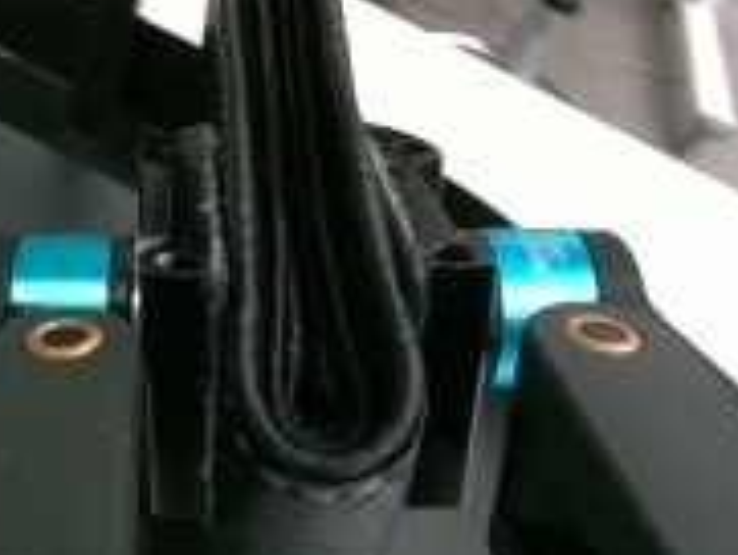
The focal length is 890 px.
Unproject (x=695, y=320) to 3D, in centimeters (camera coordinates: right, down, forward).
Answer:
(8.5, 1.1, 25.5)

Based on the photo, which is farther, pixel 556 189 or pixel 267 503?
pixel 556 189

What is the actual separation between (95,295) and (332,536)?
0.107 feet

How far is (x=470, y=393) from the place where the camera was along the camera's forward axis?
0.094 meters

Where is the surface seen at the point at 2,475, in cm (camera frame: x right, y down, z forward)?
(-2.5, 1.4, 5.8)

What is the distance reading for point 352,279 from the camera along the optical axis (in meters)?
0.090

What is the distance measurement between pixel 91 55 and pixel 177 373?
0.119 metres

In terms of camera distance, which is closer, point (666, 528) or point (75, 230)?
point (666, 528)

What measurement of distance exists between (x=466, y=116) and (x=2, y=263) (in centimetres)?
20.4

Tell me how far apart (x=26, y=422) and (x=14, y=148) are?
149 mm

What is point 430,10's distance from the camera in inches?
57.87

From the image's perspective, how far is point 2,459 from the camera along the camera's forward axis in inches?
2.33

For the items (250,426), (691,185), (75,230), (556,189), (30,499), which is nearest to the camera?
(30,499)

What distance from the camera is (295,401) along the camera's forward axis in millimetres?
88

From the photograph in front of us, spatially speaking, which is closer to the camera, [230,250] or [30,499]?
[30,499]

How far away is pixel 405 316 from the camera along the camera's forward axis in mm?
87

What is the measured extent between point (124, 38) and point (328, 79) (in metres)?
0.098

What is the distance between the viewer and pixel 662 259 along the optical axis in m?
0.269

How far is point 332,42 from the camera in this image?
10.4 centimetres

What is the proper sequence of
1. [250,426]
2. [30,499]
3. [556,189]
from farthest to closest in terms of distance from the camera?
[556,189] > [250,426] > [30,499]

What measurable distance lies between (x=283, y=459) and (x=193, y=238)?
26 millimetres

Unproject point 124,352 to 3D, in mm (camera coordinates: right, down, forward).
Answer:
(-21, 6, 72)

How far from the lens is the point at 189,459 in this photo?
9.2 centimetres
